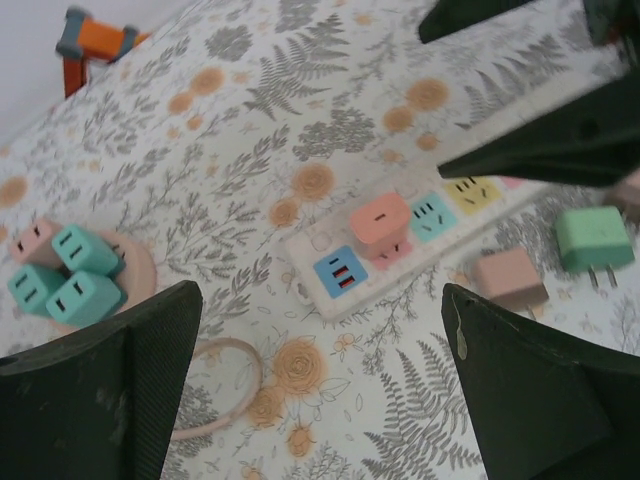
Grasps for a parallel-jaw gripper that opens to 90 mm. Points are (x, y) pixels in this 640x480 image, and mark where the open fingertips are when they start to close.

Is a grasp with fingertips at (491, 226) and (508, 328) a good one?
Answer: No

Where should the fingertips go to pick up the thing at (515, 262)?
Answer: [[501, 238], [523, 329]]

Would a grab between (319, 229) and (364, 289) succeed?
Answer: No

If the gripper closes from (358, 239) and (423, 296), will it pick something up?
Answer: No

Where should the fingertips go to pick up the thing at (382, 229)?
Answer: [[373, 278], [391, 190]]

